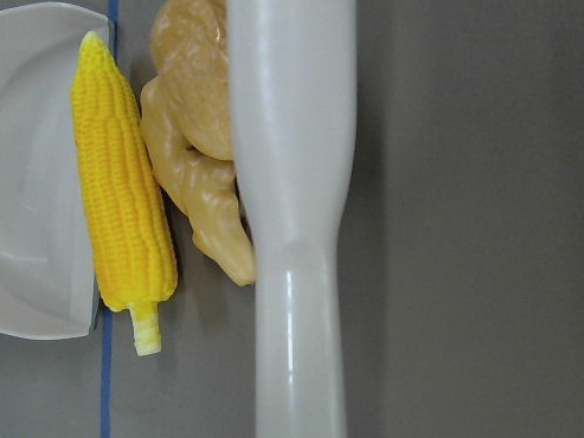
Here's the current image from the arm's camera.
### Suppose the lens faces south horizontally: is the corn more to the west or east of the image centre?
east

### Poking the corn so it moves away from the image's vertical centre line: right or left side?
right

